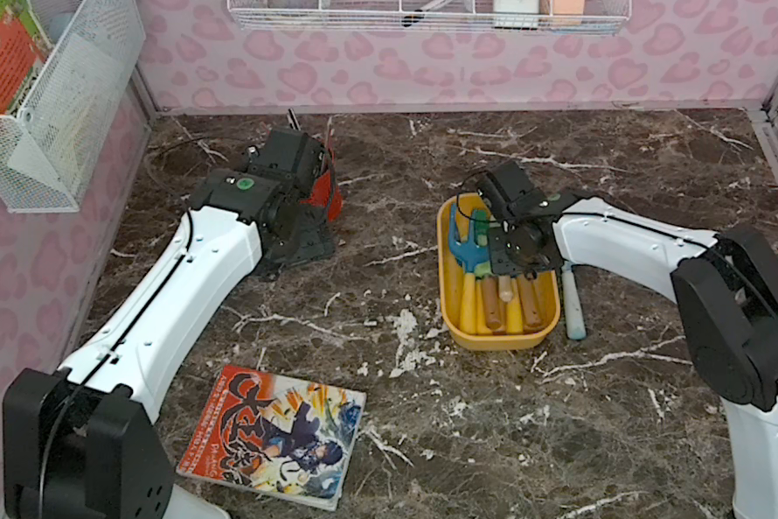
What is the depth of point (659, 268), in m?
0.590
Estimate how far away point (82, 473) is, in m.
0.449
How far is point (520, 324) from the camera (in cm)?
93.3
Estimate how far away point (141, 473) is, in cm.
43.8
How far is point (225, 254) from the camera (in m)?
0.536
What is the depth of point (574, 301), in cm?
96.0
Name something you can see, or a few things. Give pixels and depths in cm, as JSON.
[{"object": "white papers in basket", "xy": [76, 94], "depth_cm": 87.6}, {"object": "manga comic book", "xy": [274, 434], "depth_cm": 84.7}]
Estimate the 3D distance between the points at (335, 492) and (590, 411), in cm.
34.6
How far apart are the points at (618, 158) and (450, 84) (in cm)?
33.7
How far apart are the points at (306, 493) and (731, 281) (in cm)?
54.8
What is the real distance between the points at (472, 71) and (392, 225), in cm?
33.8
